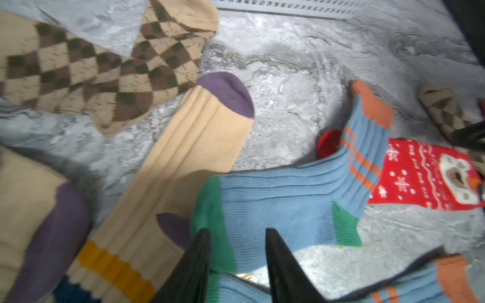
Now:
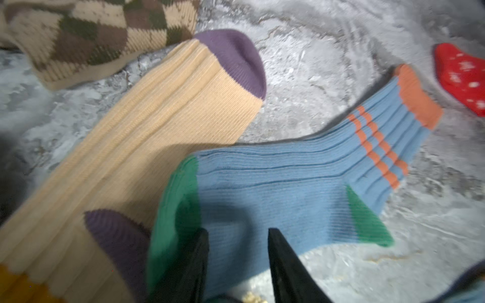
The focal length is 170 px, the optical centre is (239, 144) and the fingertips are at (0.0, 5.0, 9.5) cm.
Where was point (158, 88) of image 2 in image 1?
[180, 127]
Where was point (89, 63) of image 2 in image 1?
[131, 118]
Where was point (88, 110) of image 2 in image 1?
[126, 147]
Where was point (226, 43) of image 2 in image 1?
[221, 82]
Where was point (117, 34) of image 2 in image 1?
[147, 97]
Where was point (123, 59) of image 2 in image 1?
[150, 111]
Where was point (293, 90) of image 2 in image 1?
[273, 118]
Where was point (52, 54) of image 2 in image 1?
[112, 118]
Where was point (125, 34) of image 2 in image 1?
[151, 96]
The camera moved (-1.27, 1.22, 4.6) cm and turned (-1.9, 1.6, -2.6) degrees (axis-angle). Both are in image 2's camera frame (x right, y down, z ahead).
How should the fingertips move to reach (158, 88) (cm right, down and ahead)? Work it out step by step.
Same point in image 1: (180, 127)
Lens distortion: small
With the camera's turn undone = (180, 127) rotated by (1.9, -1.6, 2.6) degrees = (175, 118)
Shift in y = 118 - 88 = 30 px
Pixels from centre = 118 - 144 = -26 px
Depth = (focal length × move down - pixels from centre × move ahead) / shift = (170 × 1.22 - (-26) × 4.6) / 30 = (207.4 - (-119.6)) / 30 = 327 / 30 = 10.9 cm
Right of the camera ≈ -5.2 cm
Down from the camera ≈ -3.4 cm
From the fingertips = (right, down, depth) - fingertips = (-5.2, -3.4, 10.9) - (0.0, 5.0, 9.5) = (-5.2, -8.4, 1.4) cm
Between the fingers? no
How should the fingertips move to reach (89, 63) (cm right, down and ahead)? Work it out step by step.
Same point in image 1: (131, 118)
Lens distortion: small
With the camera's turn undone = (131, 118) rotated by (1.9, -1.6, 2.6) degrees = (125, 107)
Shift in y = 107 - 63 = 44 px
Pixels from centre = 107 - 144 = -37 px
Depth = (focal length × move down - pixels from centre × move ahead) / shift = (170 × 1.22 - (-37) × 4.6) / 44 = (207.4 - (-170.2)) / 44 = 377.6 / 44 = 8.6 cm
Right of the camera ≈ -7.6 cm
Down from the camera ≈ -3.8 cm
From the fingertips = (right, down, depth) - fingertips = (-7.6, -3.8, 8.6) - (0.0, 5.0, 9.5) = (-7.6, -8.8, -0.9) cm
Between the fingers? no
